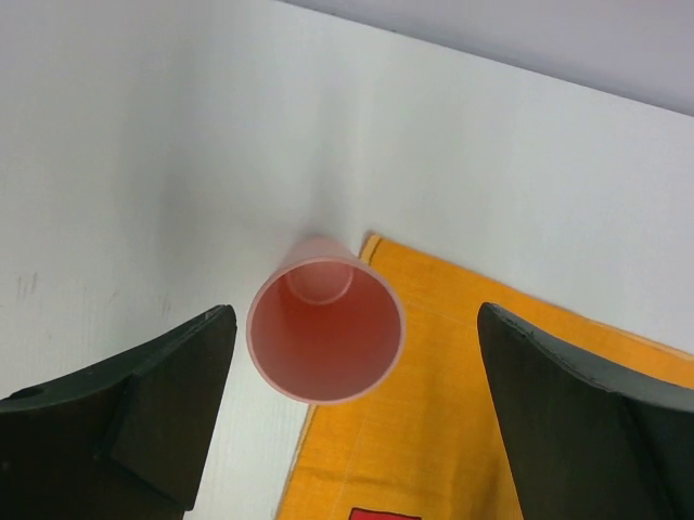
Prompt: how far the spot at pixel 167,264 from the spot at pixel 510,56
Use centimetres. Digits only.
Response: 36.4

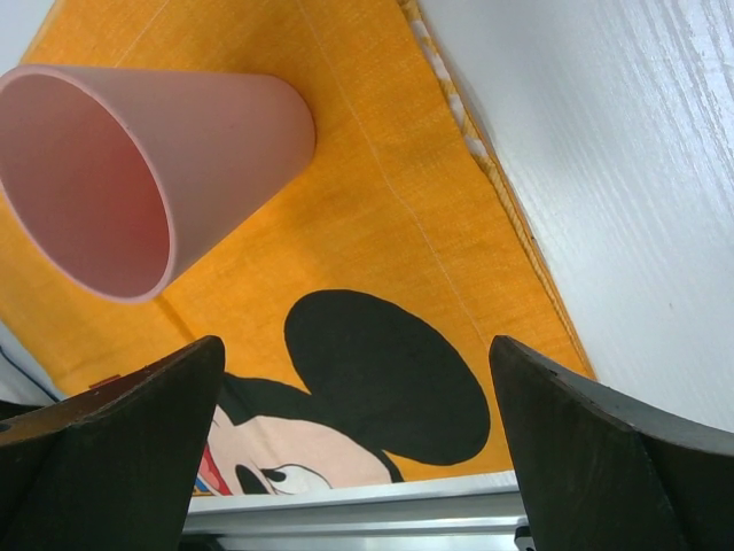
Prompt: how far the spot at pixel 249,440 from the spot at pixel 539,440
Use centimetres. Digits only.
Response: 37.1

